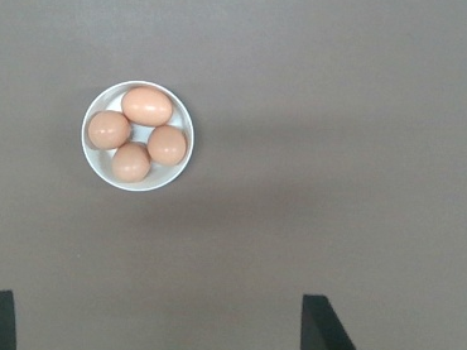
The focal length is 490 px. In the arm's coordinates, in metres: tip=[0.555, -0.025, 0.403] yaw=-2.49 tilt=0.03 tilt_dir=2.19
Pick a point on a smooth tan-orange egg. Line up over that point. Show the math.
Smooth tan-orange egg: pixel (168, 142)
Going straight down, the gripper lands at: (181, 136)
Error right in the picture ≈ -0.014 m
Error up in the picture ≈ -0.005 m
Picture right, in the arm's axes = (cos(yaw), sin(yaw)) = (cos(-2.49), sin(-2.49)) = (-0.795, -0.606)
Picture up, in the arm's axes = (-sin(yaw), cos(yaw)) = (0.606, -0.795)
Move = error right × picture right + error up × picture up = -0.014 × (-0.795, -0.606) + (-0.005) × (0.606, -0.795) = (0.008, 0.012) m
New position = tip + move = (0.555, -0.025) + (0.008, 0.012) = (0.563, -0.013) m
Distance to move = √(0.008² + 0.012²) = 0.014 m
Lined up before moving (within 0.02 m)? 0.014 < 0.02, so yes
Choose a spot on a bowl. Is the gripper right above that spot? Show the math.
Bowl: pixel (100, 158)
Going straight down, the gripper lands at: (181, 136)
Error right in the picture ≈ -0.090 m
Error up in the picture ≈ -0.026 m
Picture right, in the arm's axes = (cos(yaw), sin(yaw)) = (cos(-2.49), sin(-2.49)) = (-0.795, -0.606)
Picture up, in the arm's axes = (-sin(yaw), cos(yaw)) = (0.606, -0.795)
Move = error right × picture right + error up × picture up = -0.090 × (-0.795, -0.606) + (-0.026) × (0.606, -0.795) = (0.056, 0.075) m
New position = tip + move = (0.555, -0.025) + (0.056, 0.075) = (0.611, 0.050) m
Distance to move = √(0.056² + 0.075²) = 0.094 m
Lined up (within 0.02 m)? 0.094 ≥ 0.02, so no
